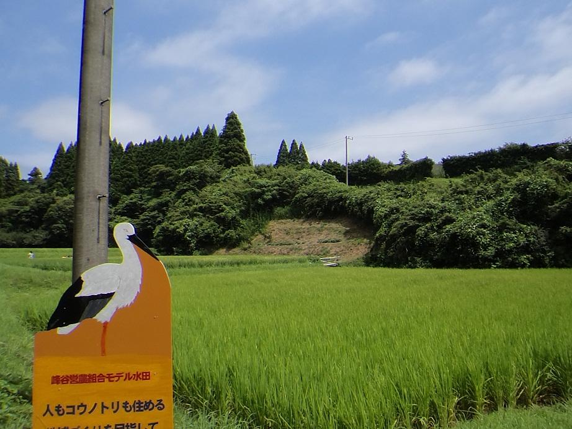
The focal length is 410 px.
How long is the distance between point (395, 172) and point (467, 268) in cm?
1524

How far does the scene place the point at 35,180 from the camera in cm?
3259

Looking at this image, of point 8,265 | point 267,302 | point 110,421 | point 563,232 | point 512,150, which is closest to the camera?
point 110,421

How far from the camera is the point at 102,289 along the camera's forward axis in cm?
198

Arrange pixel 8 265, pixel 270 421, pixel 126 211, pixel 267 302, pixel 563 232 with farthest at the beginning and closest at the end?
pixel 126 211, pixel 8 265, pixel 563 232, pixel 267 302, pixel 270 421

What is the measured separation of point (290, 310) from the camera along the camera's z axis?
5.48m

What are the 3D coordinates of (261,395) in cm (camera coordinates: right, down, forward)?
(-15, 109, 247)

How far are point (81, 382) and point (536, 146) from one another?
23901 millimetres

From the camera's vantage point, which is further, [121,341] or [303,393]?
[303,393]

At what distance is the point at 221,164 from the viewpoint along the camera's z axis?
34.7 meters

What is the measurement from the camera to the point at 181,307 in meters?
6.20

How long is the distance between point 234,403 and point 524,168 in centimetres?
2100

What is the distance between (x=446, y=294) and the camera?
6750 mm

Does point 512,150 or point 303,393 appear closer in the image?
point 303,393

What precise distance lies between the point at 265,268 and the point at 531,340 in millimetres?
12955

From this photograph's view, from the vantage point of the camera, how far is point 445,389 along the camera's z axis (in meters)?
2.59

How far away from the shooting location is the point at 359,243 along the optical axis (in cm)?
2039

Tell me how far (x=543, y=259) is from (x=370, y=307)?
9.71 metres

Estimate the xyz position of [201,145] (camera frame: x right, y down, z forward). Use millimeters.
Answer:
(-7829, -6384, 38250)

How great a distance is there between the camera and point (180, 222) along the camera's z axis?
26.1m

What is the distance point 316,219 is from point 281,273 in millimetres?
12442

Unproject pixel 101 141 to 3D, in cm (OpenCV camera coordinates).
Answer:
(-109, -43, 243)

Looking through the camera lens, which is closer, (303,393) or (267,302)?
(303,393)
